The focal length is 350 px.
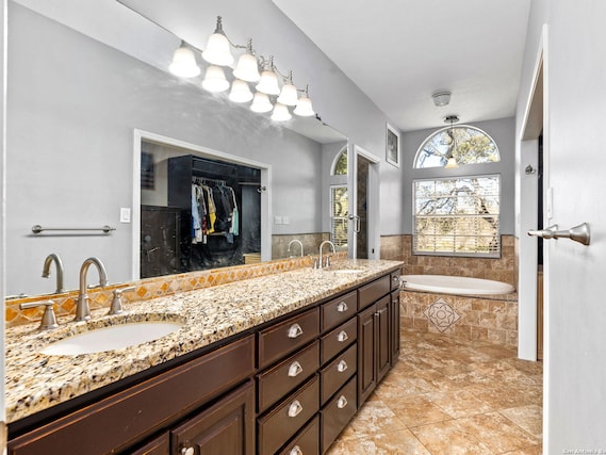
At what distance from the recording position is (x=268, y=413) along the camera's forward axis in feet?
4.22

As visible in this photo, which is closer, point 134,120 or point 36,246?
point 36,246

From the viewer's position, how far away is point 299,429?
4.89ft

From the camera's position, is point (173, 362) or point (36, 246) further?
point (36, 246)

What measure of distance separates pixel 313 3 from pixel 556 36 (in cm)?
160

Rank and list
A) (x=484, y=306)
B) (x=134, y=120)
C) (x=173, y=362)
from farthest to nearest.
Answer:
(x=484, y=306) > (x=134, y=120) > (x=173, y=362)

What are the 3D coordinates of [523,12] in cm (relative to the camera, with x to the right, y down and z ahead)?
(151, -147, 231)

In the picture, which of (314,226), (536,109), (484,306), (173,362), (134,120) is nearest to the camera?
(173,362)

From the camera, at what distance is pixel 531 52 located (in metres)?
2.09

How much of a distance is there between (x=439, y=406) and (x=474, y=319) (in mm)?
1554

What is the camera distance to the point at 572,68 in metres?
0.93

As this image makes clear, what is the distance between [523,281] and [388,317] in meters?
1.42

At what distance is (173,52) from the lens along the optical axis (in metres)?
1.63

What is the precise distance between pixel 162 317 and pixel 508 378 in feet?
8.80

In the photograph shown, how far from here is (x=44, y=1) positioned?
118 cm

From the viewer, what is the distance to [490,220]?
15.5 ft

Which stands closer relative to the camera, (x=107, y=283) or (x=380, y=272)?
(x=107, y=283)

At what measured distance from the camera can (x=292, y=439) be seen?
1434mm

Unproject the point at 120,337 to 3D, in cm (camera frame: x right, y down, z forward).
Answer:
(-61, 37, 118)

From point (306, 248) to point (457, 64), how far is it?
2161mm

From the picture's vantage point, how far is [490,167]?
4.68 meters

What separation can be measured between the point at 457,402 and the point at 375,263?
45.5 inches

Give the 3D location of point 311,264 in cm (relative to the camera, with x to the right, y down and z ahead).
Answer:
(7, 30, 279)
